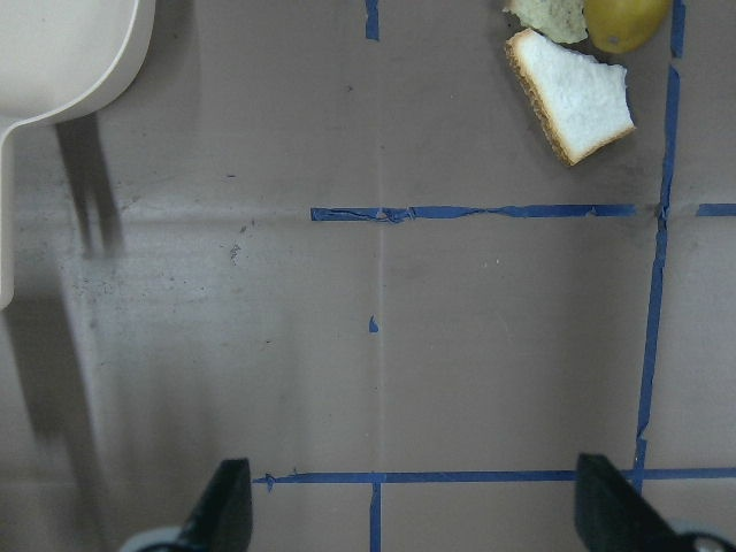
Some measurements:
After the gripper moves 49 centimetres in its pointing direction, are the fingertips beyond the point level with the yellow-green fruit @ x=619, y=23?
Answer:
yes
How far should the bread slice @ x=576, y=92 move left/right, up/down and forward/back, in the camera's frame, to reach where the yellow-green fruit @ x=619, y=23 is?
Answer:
1.3 centimetres to the right, 3.3 centimetres up and 4.2 centimetres back
